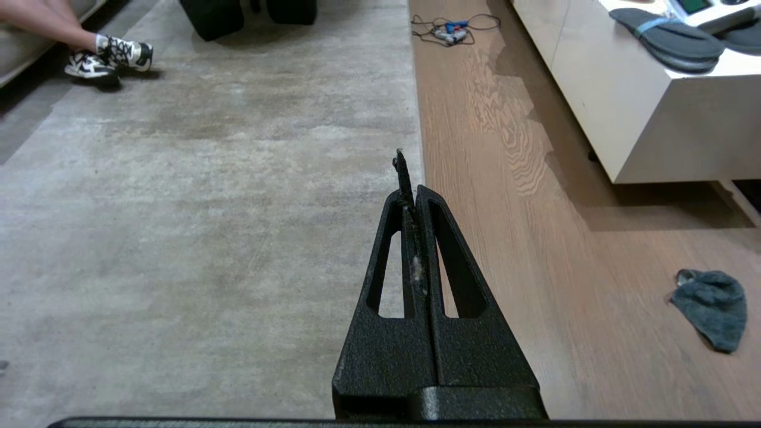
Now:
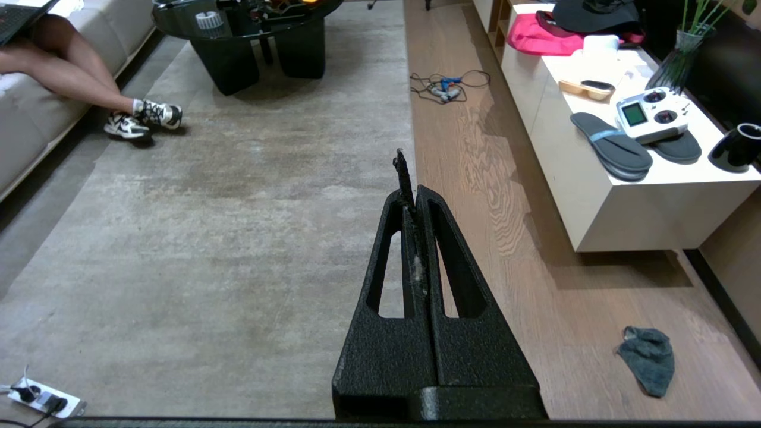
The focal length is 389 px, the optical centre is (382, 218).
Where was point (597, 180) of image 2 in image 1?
[648, 81]
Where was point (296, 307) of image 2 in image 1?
[275, 252]
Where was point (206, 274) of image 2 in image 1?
[169, 218]
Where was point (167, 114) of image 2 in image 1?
[136, 51]
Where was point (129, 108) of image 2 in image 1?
[91, 44]
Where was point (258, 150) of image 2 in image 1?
[239, 92]
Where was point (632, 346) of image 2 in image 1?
[689, 292]
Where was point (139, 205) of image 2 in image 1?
[98, 148]
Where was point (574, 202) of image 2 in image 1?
[612, 121]
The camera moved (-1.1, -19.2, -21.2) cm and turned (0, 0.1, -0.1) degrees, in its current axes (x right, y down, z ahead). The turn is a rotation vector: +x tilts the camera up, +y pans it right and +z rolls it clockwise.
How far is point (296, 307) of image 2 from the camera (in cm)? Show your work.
In image 1: (275, 252)
Lens distortion: small
With the camera's turn undone = (275, 252) rotated by (0, -0.1, 0.1) degrees = (274, 252)
Disparity in y = 252 - 307 = -55 px
Pixels from centre = 252 - 218 = 34 px
Depth = (focal length · move down - pixels from centre · move ahead) / disparity = (389 · (-19.2) - 34 · (-21.2)) / (-55) = (-7468.8 - (-720.8)) / (-55) = -6748 / (-55) = 122.7 cm
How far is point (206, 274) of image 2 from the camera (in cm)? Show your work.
In image 1: (169, 218)
Lens distortion: small
With the camera's turn undone = (169, 218) rotated by (0, -0.1, 0.1) degrees = (168, 218)
Disparity in y = 218 - 274 = -56 px
Pixels from centre = 218 - 218 = 0 px
Depth = (focal length · move down - pixels from centre · move ahead) / disparity = (389 · (-19.2) - 0 · (-21.2)) / (-56) = (-7468.8 - 0) / (-56) = -7468.8 / (-56) = 133.4 cm
